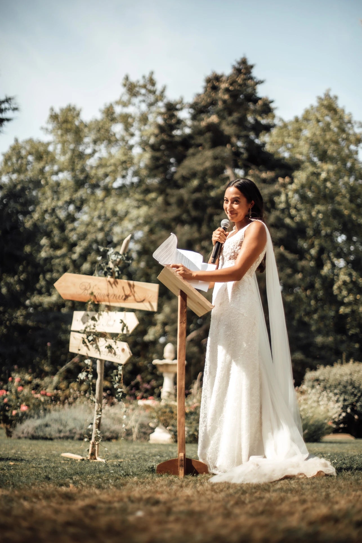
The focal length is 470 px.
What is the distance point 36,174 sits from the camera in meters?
24.8

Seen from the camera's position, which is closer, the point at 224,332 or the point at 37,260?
the point at 224,332

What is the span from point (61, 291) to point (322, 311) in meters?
18.3

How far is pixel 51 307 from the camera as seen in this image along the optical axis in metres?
23.4

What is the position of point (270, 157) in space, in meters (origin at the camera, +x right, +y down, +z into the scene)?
(4.15, -5.27, 21.53)

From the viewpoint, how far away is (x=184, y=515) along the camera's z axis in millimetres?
1924

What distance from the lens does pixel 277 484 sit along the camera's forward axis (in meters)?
3.08

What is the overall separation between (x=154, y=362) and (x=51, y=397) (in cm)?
294

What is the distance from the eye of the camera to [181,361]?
3631 mm

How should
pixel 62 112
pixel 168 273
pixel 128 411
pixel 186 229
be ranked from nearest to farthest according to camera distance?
pixel 168 273, pixel 128 411, pixel 186 229, pixel 62 112

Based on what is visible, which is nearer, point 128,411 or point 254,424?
point 254,424

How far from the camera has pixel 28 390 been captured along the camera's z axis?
1103 cm

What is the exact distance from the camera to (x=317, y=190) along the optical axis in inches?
889

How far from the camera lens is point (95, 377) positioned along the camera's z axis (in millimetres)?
17781

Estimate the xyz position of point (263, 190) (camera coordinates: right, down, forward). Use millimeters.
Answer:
(3427, -3403, 19438)

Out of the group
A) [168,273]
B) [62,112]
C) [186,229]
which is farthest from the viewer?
[62,112]

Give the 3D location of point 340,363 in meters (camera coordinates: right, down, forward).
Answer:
(7.40, 4.29, 21.64)

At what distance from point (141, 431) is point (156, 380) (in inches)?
463

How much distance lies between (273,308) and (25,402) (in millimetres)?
8001

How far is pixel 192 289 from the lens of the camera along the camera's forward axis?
3670 millimetres

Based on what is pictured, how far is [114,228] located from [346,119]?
1294 cm

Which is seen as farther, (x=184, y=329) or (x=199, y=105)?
(x=199, y=105)

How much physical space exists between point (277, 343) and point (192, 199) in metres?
17.6
